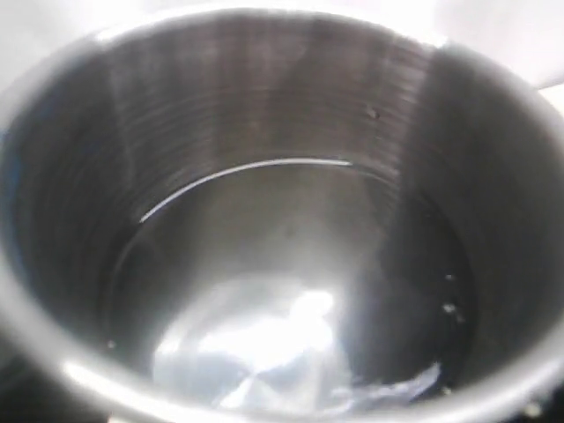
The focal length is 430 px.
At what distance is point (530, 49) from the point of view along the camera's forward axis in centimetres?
47.7

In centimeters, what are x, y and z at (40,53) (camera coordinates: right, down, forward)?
(-19.5, -11.3, 35.6)

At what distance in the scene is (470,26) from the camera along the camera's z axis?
0.441 meters

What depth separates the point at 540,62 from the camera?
492 mm

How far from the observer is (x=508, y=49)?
1.544 ft

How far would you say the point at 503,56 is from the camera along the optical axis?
1.556ft

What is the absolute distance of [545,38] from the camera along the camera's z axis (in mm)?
472

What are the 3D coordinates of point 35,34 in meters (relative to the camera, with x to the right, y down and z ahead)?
(-0.194, -0.124, 0.347)

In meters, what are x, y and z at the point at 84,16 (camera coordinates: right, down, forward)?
(-0.156, -0.140, 0.349)

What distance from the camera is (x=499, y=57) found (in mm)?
474

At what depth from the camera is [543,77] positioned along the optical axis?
50.7cm

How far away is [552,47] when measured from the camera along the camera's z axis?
18.98 inches
